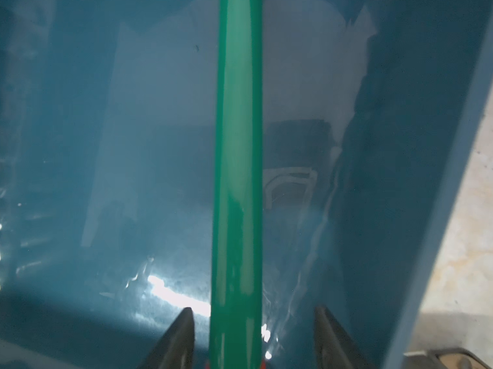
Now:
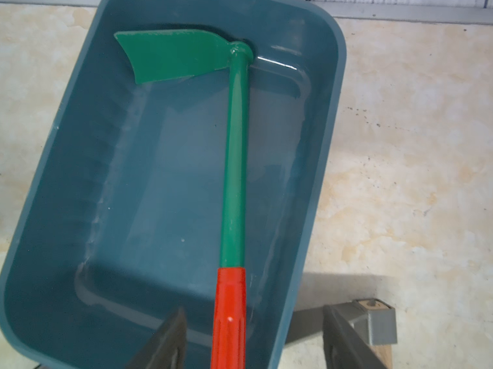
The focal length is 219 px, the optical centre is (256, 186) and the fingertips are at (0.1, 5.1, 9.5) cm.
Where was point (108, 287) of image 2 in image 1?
[36, 332]
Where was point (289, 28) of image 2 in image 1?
out of view
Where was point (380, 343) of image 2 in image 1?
out of view
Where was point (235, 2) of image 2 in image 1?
out of view
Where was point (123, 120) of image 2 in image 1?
[8, 31]
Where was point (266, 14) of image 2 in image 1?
out of view
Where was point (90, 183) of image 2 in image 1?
out of view
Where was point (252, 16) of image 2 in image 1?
out of view
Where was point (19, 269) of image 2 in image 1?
out of view
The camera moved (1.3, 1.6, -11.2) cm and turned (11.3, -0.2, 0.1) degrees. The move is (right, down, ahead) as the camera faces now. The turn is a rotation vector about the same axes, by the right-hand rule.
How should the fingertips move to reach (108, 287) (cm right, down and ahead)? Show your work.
In image 1: (36, 332)
Lens distortion: small
Corrected for the turn = (36, 332) rotated by (-11.3, 0.2, -0.1) degrees = (-1, 405)
Disparity in y = 405 − 287 = 118 px
Pixels from centre = 405 − 186 = 219 px
Depth = (focal length × move down − pixels from centre × move ahead) ÷ disparity = (219 × 1.6 − 219 × (-11.2)) ÷ 118 = (350.4 − (-2452.8)) ÷ 118 = 2803.2 ÷ 118 = 23.8 cm
Right of the camera ≈ -16.1 cm
Down from the camera ≈ 10.2 cm
Offset = (right, down, depth) − fingertips = (-16.1, 10.2, 23.8) − (0.1, 5.1, 9.5) = (-16.2, 5.1, 14.3) cm
Would closing now pinch that exact spot? no
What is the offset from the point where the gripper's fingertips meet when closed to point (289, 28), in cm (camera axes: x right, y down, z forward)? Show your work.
In image 1: out of view, so can't triangulate
Depth by eye ≈ 22.7 cm
Right of the camera ≈ 3.5 cm
Down from the camera ≈ -15.4 cm
Offset = (right, down, depth) − fingertips = (3.5, -15.4, 22.7) − (0.1, 5.1, 9.5) = (3.4, -20.5, 13.2) cm
Would closing now pinch that exact spot? no
